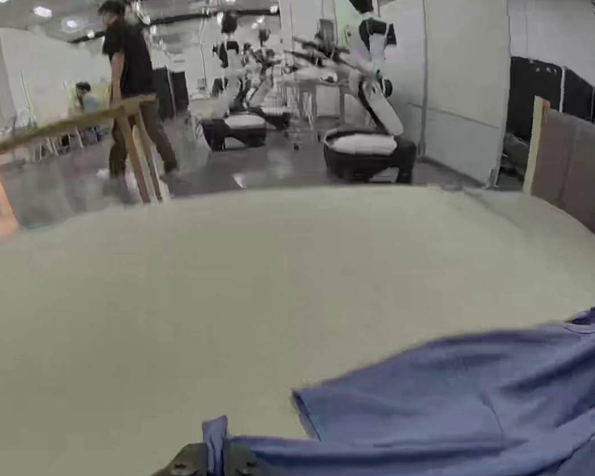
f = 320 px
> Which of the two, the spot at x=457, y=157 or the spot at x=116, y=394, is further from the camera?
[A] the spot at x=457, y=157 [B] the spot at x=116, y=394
[A]
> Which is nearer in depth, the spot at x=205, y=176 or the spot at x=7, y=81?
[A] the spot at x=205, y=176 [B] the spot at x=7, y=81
[A]
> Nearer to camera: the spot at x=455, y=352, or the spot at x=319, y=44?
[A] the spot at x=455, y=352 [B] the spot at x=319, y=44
[A]
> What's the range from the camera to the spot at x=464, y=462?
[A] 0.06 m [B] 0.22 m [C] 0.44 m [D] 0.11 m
[B]
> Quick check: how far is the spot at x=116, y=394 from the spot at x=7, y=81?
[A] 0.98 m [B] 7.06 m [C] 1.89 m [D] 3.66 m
[B]
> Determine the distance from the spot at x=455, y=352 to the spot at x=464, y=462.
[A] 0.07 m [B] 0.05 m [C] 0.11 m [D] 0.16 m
[D]
